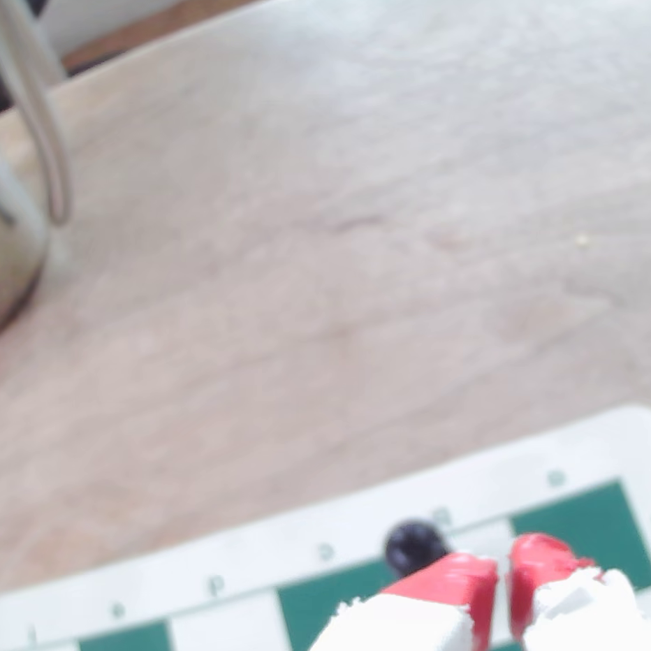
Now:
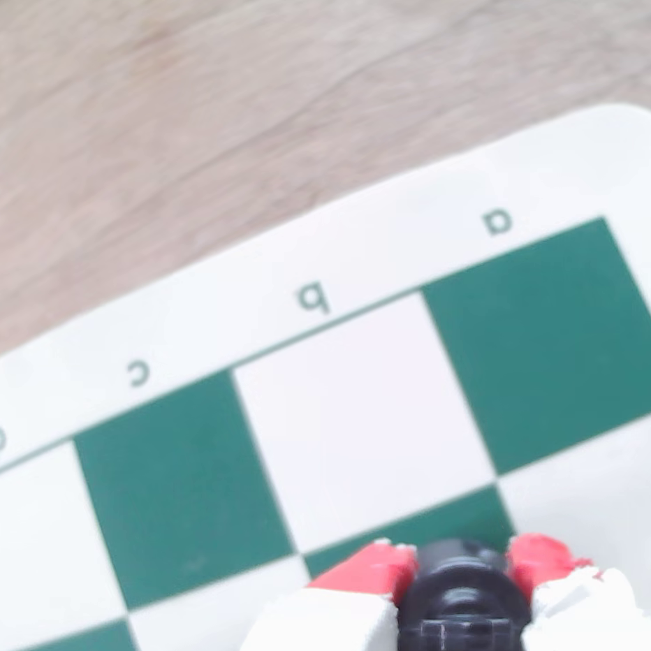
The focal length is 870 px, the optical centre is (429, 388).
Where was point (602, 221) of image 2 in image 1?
[618, 479]
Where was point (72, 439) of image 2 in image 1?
[275, 588]
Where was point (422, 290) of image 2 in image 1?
[507, 517]
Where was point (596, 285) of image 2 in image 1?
[612, 517]
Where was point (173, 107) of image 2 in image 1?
[353, 386]
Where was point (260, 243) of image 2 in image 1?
[411, 481]
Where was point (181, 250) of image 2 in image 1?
[358, 480]
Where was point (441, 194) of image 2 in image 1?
[523, 460]
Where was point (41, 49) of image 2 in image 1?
[250, 324]
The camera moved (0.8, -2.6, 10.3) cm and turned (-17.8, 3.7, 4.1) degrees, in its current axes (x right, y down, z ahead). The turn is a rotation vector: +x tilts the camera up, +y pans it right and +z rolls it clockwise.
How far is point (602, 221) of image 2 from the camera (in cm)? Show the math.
In image 1: (618, 479)
Lens distortion: too large to triangulate
Depth by eye ~ 15.5 cm
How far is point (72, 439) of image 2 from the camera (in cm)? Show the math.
In image 1: (275, 588)
Lens distortion: too large to triangulate
Depth by eye ~ 15.9 cm
